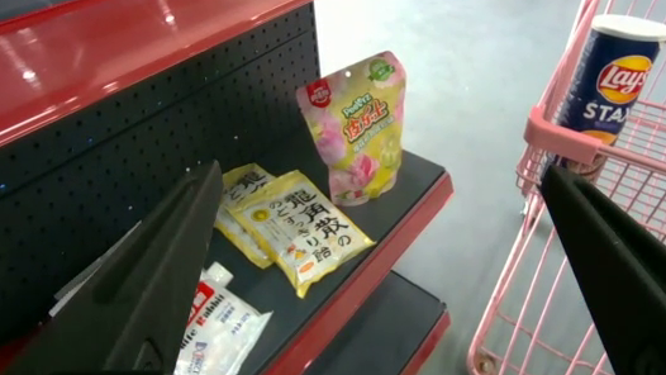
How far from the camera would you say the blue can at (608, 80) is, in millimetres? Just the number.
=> 407
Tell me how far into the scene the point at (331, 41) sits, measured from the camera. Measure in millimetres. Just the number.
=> 2306
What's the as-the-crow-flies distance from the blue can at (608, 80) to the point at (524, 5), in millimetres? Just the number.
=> 2503
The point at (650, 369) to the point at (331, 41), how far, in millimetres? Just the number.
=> 2383
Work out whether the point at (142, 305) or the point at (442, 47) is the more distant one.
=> point at (442, 47)
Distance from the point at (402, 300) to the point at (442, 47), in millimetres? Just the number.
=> 1608
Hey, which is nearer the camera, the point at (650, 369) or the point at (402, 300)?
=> point at (650, 369)
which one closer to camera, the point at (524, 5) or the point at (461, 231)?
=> point at (461, 231)
